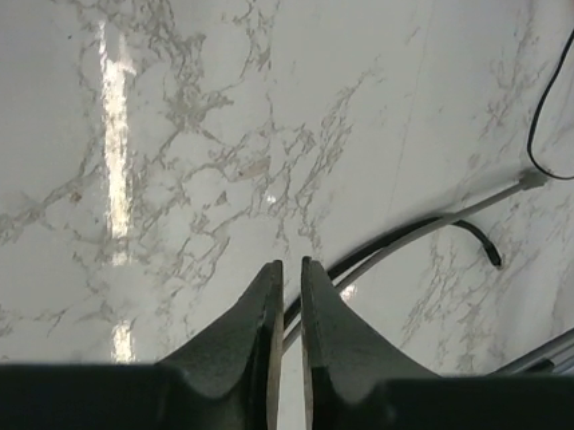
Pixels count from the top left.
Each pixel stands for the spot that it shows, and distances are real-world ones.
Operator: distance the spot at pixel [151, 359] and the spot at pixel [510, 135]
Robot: 30.7 cm.
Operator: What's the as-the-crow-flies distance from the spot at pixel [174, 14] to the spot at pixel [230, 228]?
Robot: 11.6 cm.
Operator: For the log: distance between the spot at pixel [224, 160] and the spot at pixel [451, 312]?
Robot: 30.4 cm.
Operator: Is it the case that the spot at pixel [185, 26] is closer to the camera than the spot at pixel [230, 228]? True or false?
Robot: True.
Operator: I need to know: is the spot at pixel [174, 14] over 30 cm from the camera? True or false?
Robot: False.
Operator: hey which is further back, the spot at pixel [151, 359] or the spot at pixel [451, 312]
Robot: The spot at pixel [451, 312].
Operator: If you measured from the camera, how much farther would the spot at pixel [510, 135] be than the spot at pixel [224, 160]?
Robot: 13.7 cm.
